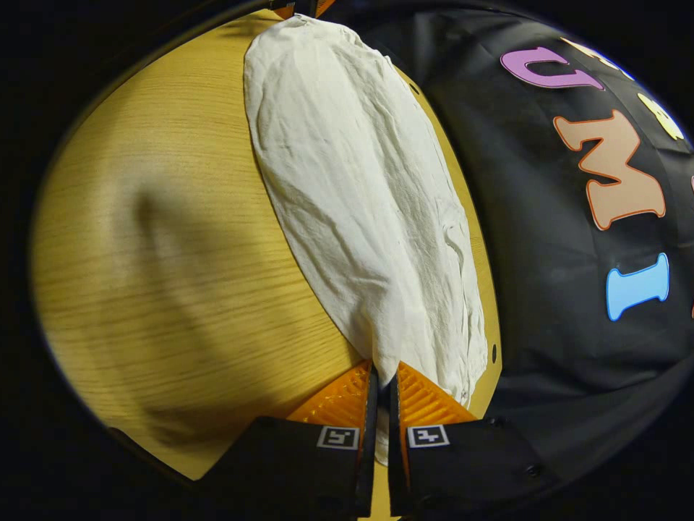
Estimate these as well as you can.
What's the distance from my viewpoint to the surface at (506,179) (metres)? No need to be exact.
It's 0.52 metres away.
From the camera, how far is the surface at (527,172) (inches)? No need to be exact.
It's 19 inches away.
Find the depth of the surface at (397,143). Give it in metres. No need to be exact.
Depth: 0.20 metres.
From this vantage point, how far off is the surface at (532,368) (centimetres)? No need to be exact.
The surface at (532,368) sits about 48 centimetres away.
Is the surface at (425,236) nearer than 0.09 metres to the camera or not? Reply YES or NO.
NO
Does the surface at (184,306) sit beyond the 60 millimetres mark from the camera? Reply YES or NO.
YES
